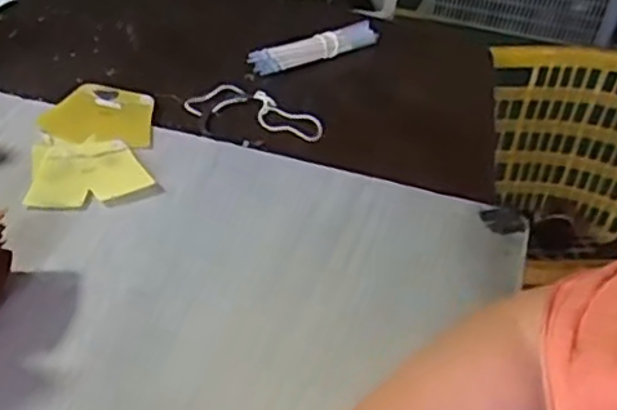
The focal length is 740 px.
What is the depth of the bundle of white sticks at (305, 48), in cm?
72.6
